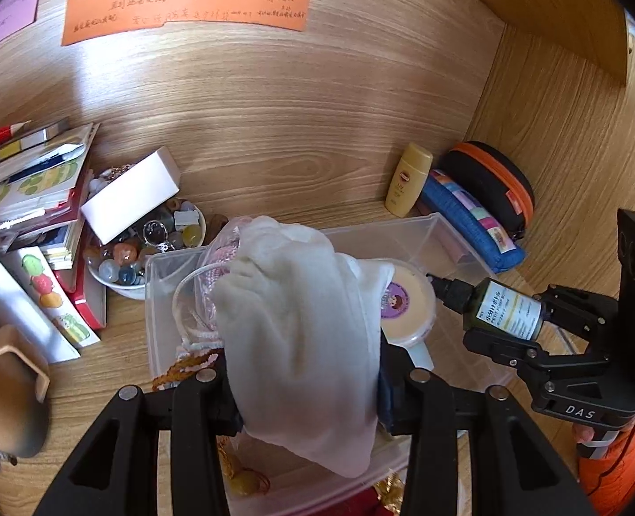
Q1. distance camera pixel (492,410)
In centimetres, please. Digits only.
A1. 5.7

Q2. Less than 30 cm from the camera: is that where pixel (463,456) is?
A2. yes

Q3. How far back from the lens is pixel (376,412), in centimetres? Digits only.
A3. 7.7

Q4. Need depth of pixel (121,348) from the camera. In centimetres, please. Digits only.
A4. 17.0

